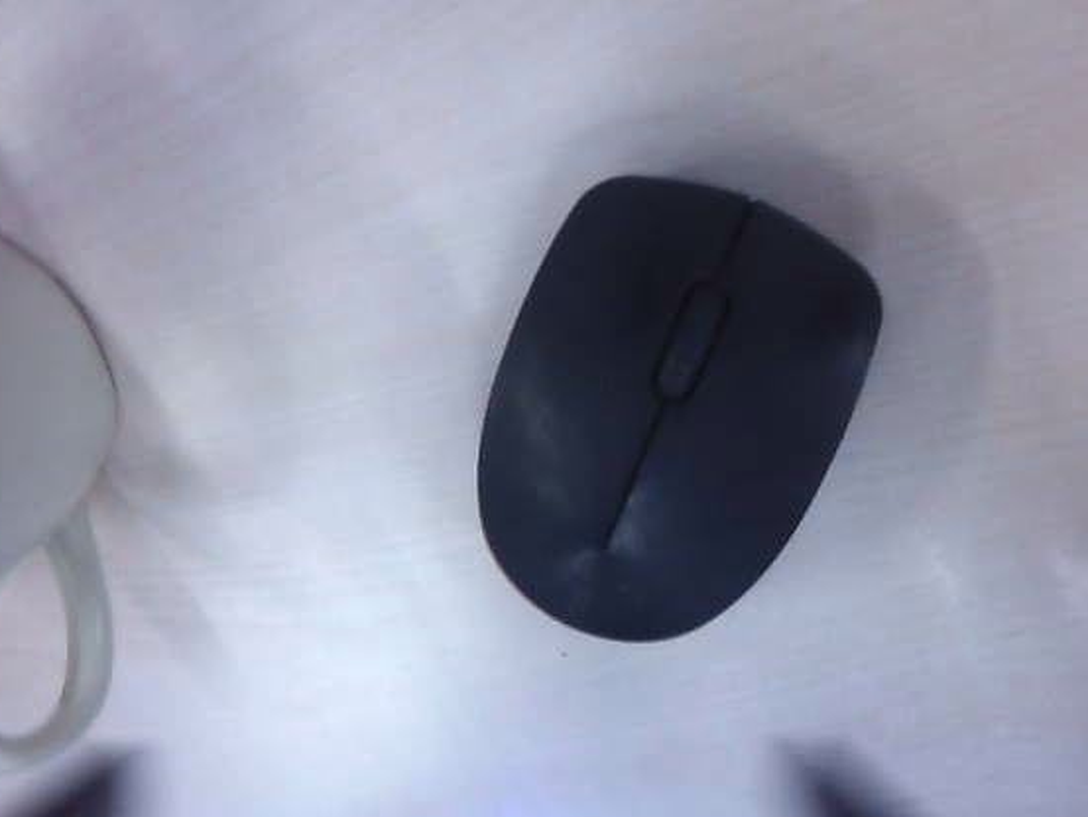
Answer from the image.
How wide is the black mouse, for grasping purposes? Round it. Reply in plain English.
Roughly 0.06 metres.
How long is the black mouse, as best you can tell? Round it. Reply in plain English.
0.09 metres end to end.
Say the depth of the black mouse. Round it. Reply in plain English.
Somewhere near 0.15 metres.
